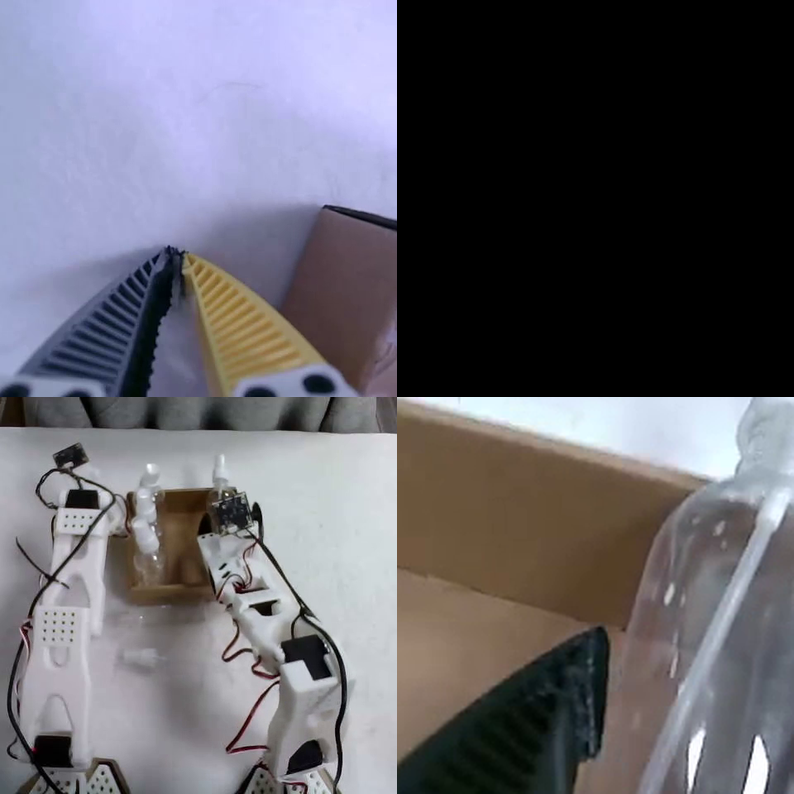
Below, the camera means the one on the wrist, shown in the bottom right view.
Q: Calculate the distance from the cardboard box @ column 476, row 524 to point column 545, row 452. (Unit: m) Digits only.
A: 0.034
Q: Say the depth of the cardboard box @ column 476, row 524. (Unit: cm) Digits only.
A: 20.0
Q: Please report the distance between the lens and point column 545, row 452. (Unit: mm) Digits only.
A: 175
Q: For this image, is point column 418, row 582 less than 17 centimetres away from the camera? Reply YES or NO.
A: NO.
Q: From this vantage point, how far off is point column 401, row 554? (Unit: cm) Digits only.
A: 21.8
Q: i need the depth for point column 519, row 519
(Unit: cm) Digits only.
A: 19.5
